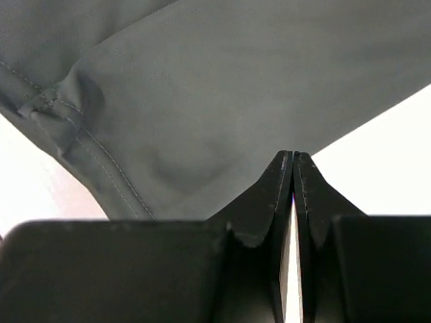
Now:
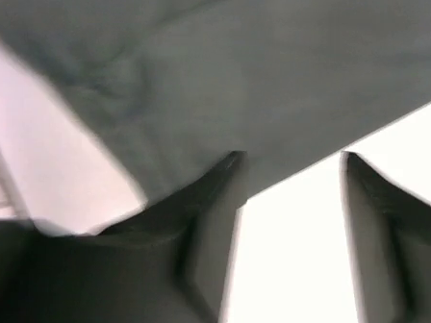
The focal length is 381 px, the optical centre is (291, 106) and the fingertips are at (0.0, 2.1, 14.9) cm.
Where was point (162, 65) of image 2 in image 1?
[105, 81]
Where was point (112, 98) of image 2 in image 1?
[56, 120]
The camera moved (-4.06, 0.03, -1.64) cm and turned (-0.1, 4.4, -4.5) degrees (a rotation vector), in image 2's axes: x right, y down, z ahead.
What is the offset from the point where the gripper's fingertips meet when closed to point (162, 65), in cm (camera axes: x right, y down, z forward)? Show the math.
Same point in image 1: (105, 81)
Lens distortion: small
With the camera's turn undone = (105, 81) rotated by (0.1, -4.4, 4.5) degrees = (70, 63)
Parallax in x = 70 - 162 = -92 px
Pixels from centre = 70 - 291 = -221 px
Depth = (focal length × move right - pixels from centre × move ahead) / parallax = (381 × (-4.06) - (-221) × (-1.64)) / (-92) = (-1546.86 - 362.44) / (-92) = -1909.3 / (-92) = 20.8 cm
Right of the camera = (x - centre x) × depth / focal length = (162 - 291) × 20.8 / 381 = -7.0 cm
Down from the camera = (y - centre y) × depth / focal length = (65 - 106) × 20.8 / 381 = -2.2 cm
From the fingertips = (right, down, depth) - fingertips = (-7.0, -2.2, 20.8) - (0.0, 2.1, 14.9) = (-7.0, -4.3, 5.9) cm
Between the fingers? no
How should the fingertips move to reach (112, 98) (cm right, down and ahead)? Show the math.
Same point in image 1: (56, 120)
Lens distortion: small
With the camera's turn undone = (56, 120) rotated by (0.1, -4.4, 4.5) degrees = (13, 99)
Parallax in x = 13 - 112 = -99 px
Pixels from centre = 13 - 291 = -278 px
Depth = (focal length × move right - pixels from centre × move ahead) / parallax = (381 × (-4.06) - (-278) × (-1.64)) / (-99) = (-1546.86 - 455.92) / (-99) = -2002.78 / (-99) = 20.2 cm
Right of the camera ≈ -9.7 cm
Down from the camera ≈ -0.4 cm
From the fingertips = (right, down, depth) - fingertips = (-9.7, -0.4, 20.2) - (0.0, 2.1, 14.9) = (-9.7, -2.5, 5.3) cm
Between the fingers? no
